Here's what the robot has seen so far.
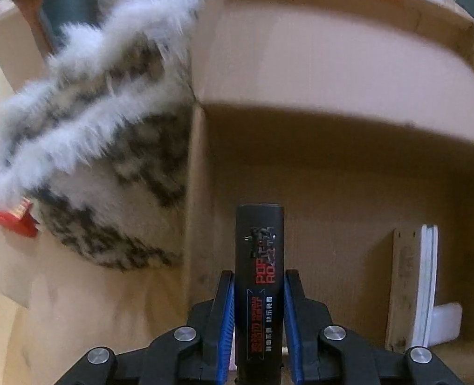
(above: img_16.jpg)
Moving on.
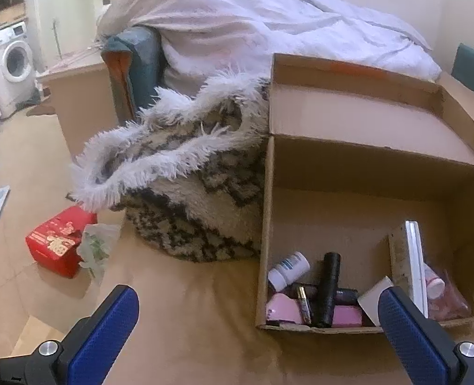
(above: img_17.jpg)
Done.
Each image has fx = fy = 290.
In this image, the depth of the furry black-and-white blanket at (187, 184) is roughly 33.1 cm.
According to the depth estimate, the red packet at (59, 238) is 82.0 cm from the camera.
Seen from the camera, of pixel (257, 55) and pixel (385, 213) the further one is pixel (257, 55).
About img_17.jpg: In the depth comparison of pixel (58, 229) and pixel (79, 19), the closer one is pixel (58, 229).
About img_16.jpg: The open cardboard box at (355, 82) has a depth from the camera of 16.2 cm.
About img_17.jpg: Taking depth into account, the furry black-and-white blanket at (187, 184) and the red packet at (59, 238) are 74.4 cm apart.
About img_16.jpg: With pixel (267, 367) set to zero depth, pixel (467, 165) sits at 9.3 cm.
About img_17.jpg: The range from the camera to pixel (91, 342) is 7.0 cm.
